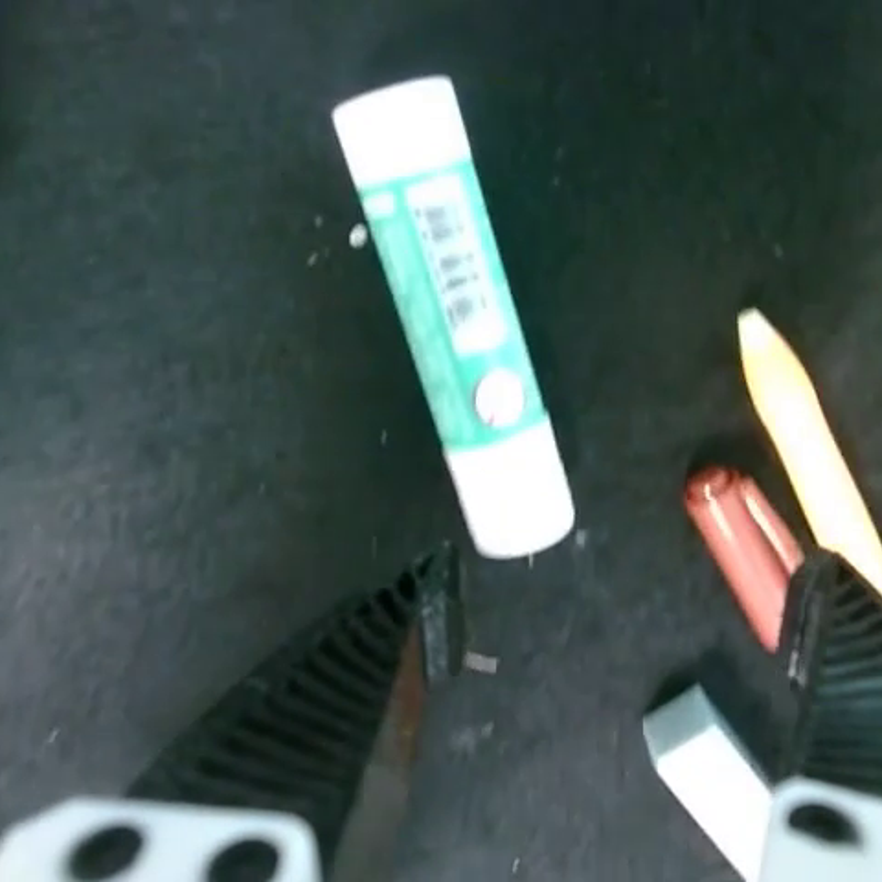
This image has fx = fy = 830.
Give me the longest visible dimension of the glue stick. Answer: The real-world length of the glue stick comes to approximately 8.7cm.
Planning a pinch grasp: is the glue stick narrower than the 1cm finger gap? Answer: no
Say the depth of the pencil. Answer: The range from the camera to the pencil is 16.4cm.
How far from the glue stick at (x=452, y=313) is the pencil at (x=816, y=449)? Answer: The vector from the pencil to the glue stick has a length of 7.7cm.
